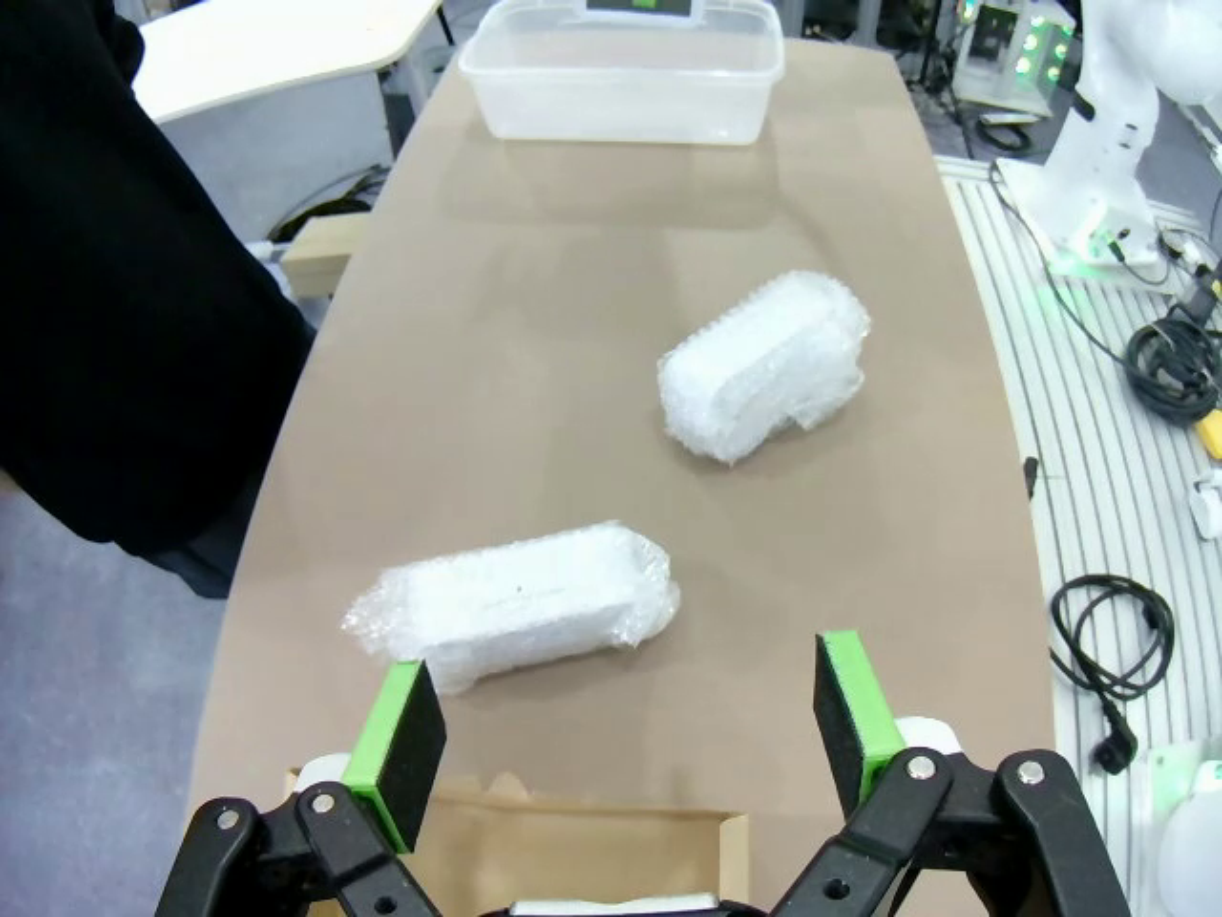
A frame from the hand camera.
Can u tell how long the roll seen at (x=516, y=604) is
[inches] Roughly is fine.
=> 7 in or so.
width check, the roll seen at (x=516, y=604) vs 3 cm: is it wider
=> yes
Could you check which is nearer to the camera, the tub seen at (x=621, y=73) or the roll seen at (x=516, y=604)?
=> The roll is closer.
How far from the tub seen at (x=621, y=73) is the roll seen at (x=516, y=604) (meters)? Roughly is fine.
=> It's about 0.50 m.
